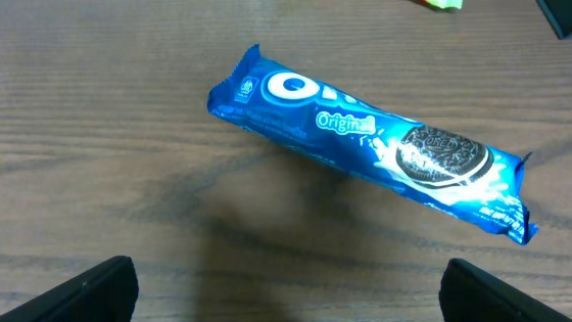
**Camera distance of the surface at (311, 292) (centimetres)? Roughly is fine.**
19 centimetres

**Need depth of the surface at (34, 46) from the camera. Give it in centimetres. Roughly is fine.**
25 centimetres

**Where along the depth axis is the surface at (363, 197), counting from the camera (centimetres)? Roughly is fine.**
20 centimetres

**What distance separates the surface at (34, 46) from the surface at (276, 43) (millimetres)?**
185 millimetres

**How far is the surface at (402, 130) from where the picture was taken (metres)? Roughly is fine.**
0.17 metres

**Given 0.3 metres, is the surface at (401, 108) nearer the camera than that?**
yes

